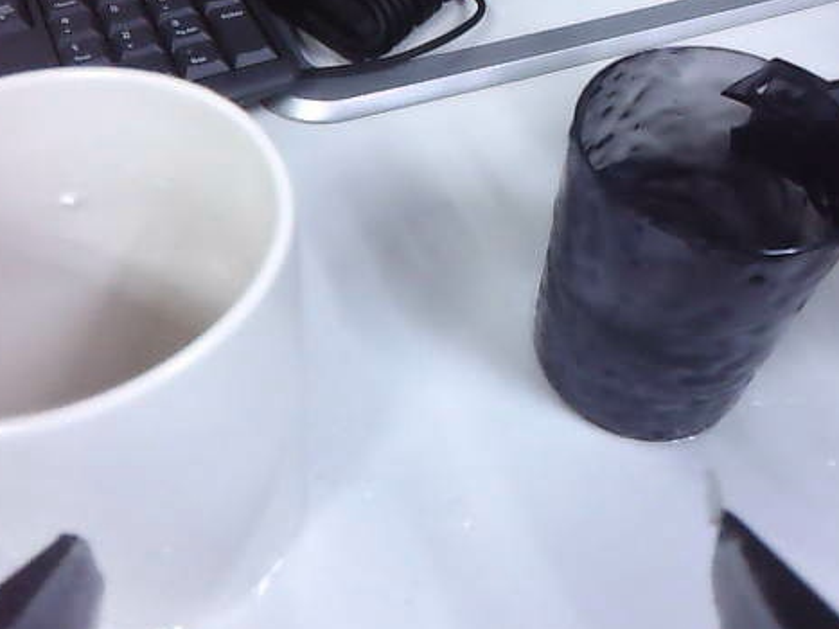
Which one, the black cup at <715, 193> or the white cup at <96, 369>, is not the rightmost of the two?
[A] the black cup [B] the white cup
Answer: B
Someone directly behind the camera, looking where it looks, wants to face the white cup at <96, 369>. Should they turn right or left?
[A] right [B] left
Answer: B
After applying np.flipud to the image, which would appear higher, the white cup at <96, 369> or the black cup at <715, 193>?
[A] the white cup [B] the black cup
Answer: A
